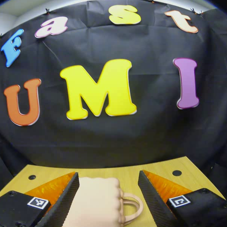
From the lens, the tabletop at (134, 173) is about 571 millimeters away.
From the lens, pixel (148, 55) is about 505 millimeters away.
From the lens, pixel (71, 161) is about 622 millimeters away.
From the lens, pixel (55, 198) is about 68 millimeters away.
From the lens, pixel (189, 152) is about 611 millimeters away.
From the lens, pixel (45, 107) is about 571 millimeters away.
